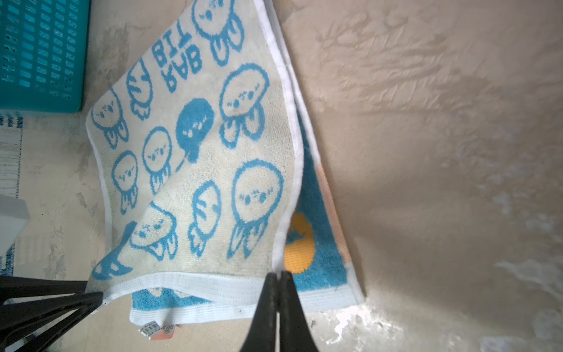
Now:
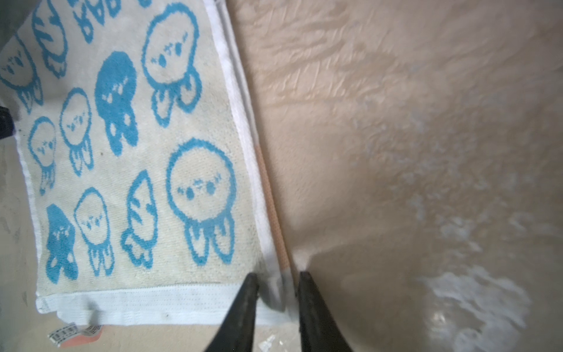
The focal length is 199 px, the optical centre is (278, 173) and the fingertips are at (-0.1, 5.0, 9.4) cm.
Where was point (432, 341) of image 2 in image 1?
[511, 318]
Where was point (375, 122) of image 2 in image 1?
[466, 132]
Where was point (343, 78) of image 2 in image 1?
[438, 95]
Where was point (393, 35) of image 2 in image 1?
[488, 63]
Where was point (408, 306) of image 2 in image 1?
[489, 287]
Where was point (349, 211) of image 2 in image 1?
[437, 204]
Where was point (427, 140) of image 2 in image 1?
[516, 149]
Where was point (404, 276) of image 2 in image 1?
[487, 262]
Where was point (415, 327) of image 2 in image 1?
[495, 305]
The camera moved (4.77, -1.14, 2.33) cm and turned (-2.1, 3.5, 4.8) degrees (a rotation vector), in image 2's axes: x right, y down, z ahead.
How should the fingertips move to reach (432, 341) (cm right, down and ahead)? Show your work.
Same point in image 1: (511, 318)
Lens distortion: small
Corrected for the turn = (511, 318) rotated by (2.1, -3.5, -4.8) degrees = (489, 281)
Shift in y = 281 - 341 = -60 px
Pixels from centre = 281 - 173 = 108 px
Depth = (focal length · move down - pixels from centre · move ahead) / shift = (199 · (-1.14) - 108 · 2.33) / (-60) = (-226.86 - 251.64) / (-60) = -478.5 / (-60) = 8.0 cm
Right of the camera ≈ 6.2 cm
Down from the camera ≈ 6.3 cm
From the fingertips = (right, down, depth) - fingertips = (6.2, 6.3, 8.0) - (-0.1, 5.0, 9.4) = (6.3, 1.3, -1.4) cm
Between the fingers? no
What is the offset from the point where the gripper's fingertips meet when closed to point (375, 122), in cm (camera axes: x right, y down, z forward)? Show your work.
Same point in image 1: (466, 132)
Lens distortion: small
Corrected for the turn = (466, 132) rotated by (2.1, -3.5, -4.8) degrees = (442, 112)
Shift in x = 442 - 375 = 67 px
Pixels from centre = 442 - 278 = 164 px
Depth = (focal length · move right - pixels from centre · move ahead) / shift = (199 · 4.77 - 164 · 2.33) / 67 = (949.23 - 382.12) / 67 = 567.11 / 67 = 8.5 cm
Right of the camera ≈ 4.1 cm
Down from the camera ≈ -2.0 cm
From the fingertips = (right, down, depth) - fingertips = (4.1, -2.0, 8.5) - (-0.1, 5.0, 9.4) = (4.2, -7.0, -0.9) cm
Between the fingers? no
